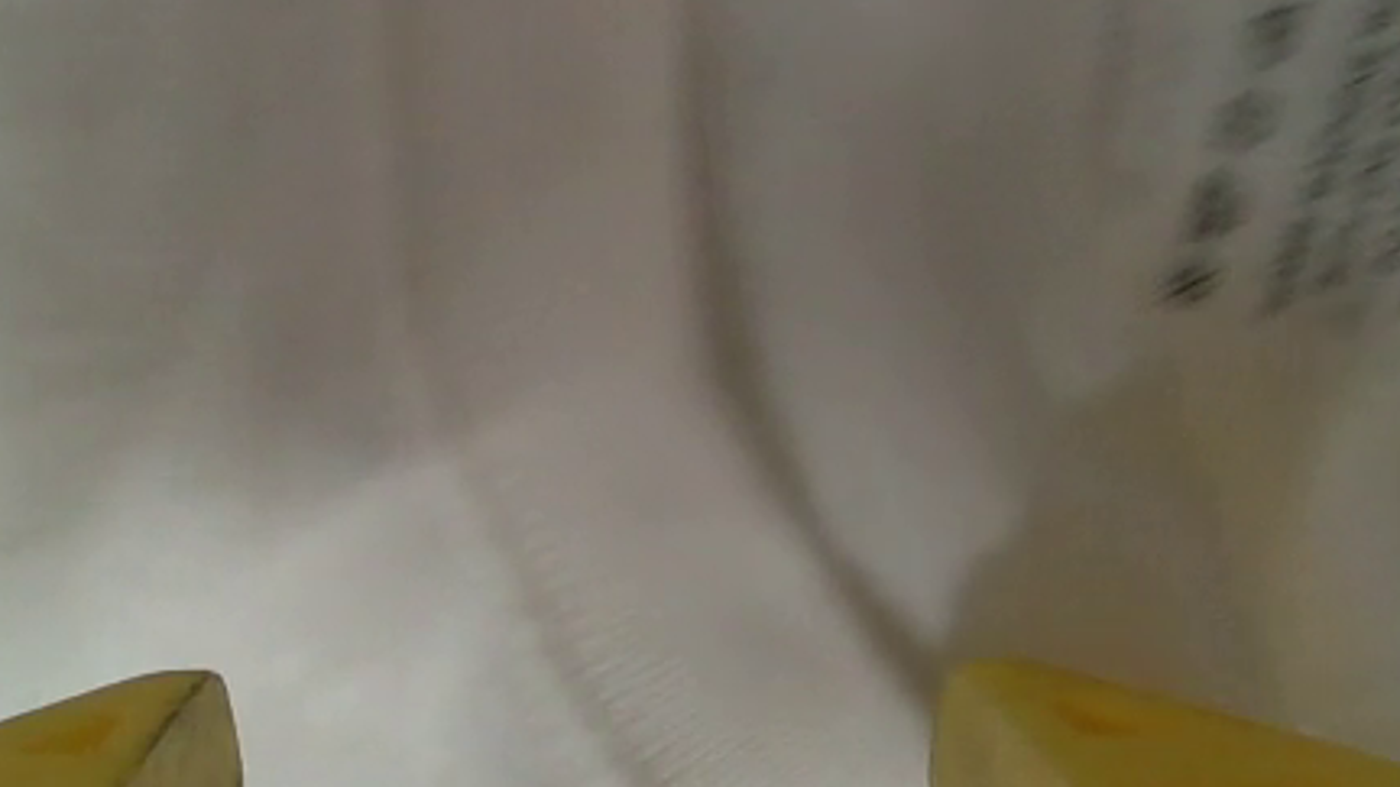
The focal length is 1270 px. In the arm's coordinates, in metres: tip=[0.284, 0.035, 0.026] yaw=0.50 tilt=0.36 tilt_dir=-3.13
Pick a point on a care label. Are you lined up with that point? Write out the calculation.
Care label: at (1372, 14)
Going straight down, the gripper lands at: (636, 624)
Gap right in the image ≈ 0.047 m
Gap up in the image ≈ 0.051 m
Image right, in the arm's axes = (cos(yaw), sin(yaw)) = (cos(0.50), sin(0.50)) = (0.878, 0.479)
Image up, in the arm's axes = (-sin(yaw), cos(yaw)) = (-0.479, 0.878)
Move = gap right × image right + gap up × image up = 0.047 × (0.878, 0.479) + 0.051 × (-0.479, 0.878) = (0.017, 0.067) m
Target = tip + move = (0.284, 0.035) + (0.017, 0.067) = (0.301, 0.102) m
Length of the move = √(0.017² + 0.067²) = 0.069 m
Lined up (within 0.02 m)? 0.069 ≥ 0.02, so no
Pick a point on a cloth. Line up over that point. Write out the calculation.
Cloth: at (406, 82)
Going straight down, the gripper lands at: (636, 624)
Gap right in the image ≈ -0.018 m
Gap up in the image ≈ 0.045 m
Image right, in the arm's axes = (cos(yaw), sin(yaw)) = (cos(0.50), sin(0.50)) = (0.878, 0.479)
Image up, in the arm's axes = (-sin(yaw), cos(yaw)) = (-0.479, 0.878)
Move = gap right × image right + gap up × image up = -0.018 × (0.878, 0.479) + 0.045 × (-0.479, 0.878) = (-0.037, 0.031) m
Target = tip + move = (0.284, 0.035) + (-0.037, 0.031) = (0.247, 0.066) m
Length of the move = √((-0.037)² + 0.031²) = 0.048 m
Lined up to begin with (within 0.02 m)? 0.048 ≥ 0.02, so no
